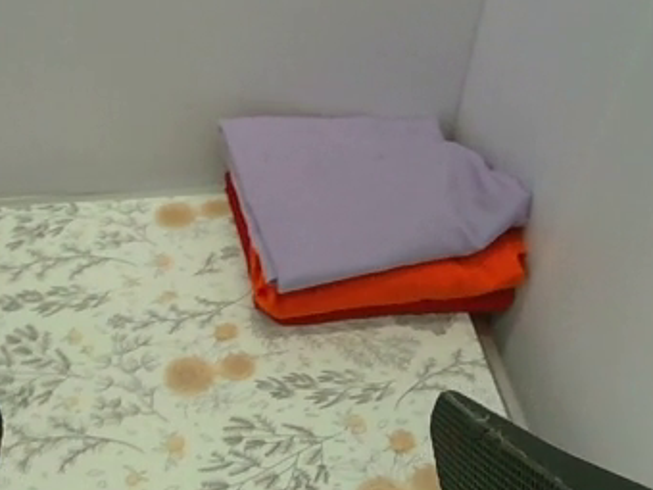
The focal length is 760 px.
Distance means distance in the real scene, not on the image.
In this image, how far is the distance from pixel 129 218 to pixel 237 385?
0.233 m

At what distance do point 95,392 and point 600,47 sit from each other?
438mm

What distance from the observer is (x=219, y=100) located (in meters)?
0.737

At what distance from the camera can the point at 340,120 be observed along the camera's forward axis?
76.8cm

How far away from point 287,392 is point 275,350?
0.044 meters

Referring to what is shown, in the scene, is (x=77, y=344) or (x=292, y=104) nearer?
(x=77, y=344)

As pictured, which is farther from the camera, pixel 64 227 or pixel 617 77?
pixel 64 227

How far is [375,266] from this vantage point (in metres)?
0.619

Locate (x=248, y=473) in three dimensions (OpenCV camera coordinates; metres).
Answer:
(-0.056, 0.166, 0.534)

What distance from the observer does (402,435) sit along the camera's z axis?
1.876ft

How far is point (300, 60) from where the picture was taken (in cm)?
72.7

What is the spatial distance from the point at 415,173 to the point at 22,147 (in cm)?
38.3

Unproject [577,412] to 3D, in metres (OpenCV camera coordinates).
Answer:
(0.183, 0.124, 0.575)

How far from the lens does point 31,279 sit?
2.167 ft

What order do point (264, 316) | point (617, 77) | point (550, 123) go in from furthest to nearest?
point (264, 316) → point (550, 123) → point (617, 77)

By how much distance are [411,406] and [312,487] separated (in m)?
0.108

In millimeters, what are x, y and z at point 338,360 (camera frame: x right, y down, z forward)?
(9, 95, 622)

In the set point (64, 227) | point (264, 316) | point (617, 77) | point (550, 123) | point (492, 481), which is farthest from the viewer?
point (64, 227)

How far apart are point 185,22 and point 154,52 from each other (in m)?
0.041

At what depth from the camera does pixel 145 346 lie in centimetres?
61.4

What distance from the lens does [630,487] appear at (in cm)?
9.9

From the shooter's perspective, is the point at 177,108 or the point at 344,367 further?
the point at 177,108

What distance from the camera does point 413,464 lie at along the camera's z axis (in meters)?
0.554
